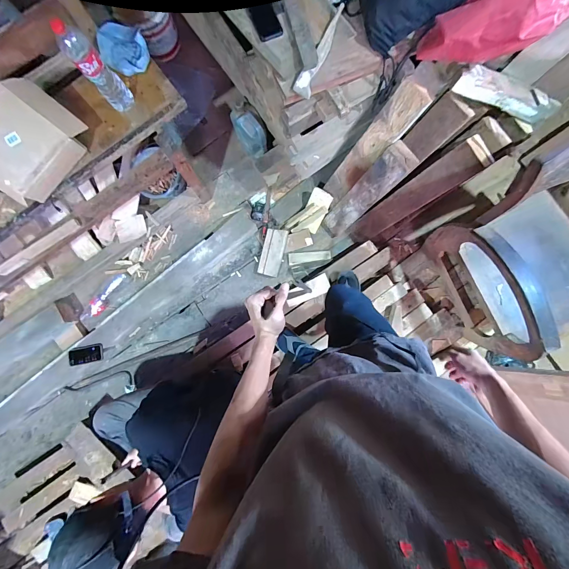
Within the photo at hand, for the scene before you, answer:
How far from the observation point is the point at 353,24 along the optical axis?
2.961 feet

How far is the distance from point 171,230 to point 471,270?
4.604ft

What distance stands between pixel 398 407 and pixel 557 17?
3.362 ft

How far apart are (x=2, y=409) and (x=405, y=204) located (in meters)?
2.165

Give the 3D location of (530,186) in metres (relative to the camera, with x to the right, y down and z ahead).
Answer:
(0.649, -0.259, 0.764)

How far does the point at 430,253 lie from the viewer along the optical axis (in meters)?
1.400

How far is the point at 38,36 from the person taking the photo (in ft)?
3.661

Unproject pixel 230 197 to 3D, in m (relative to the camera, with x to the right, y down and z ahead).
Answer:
(-0.286, -0.464, 1.541)

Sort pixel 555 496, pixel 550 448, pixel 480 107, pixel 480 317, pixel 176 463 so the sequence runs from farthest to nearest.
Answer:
pixel 480 317, pixel 480 107, pixel 176 463, pixel 550 448, pixel 555 496

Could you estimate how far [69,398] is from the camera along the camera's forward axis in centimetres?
151.7

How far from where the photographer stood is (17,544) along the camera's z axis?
140.8cm

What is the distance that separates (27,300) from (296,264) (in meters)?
1.393

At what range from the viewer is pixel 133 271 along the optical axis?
1520 millimetres

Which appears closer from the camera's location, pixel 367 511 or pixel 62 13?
pixel 367 511

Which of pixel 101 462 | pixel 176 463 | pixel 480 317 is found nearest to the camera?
pixel 176 463

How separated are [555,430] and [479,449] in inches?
52.69

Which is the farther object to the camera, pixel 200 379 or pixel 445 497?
pixel 200 379

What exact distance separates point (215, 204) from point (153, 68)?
61.3 centimetres

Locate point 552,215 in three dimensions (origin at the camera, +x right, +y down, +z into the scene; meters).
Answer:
(1.047, -0.271, 1.133)

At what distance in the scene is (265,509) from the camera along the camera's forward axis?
0.231m

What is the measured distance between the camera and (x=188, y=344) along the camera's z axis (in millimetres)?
1499

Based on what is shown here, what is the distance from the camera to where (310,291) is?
1.319m
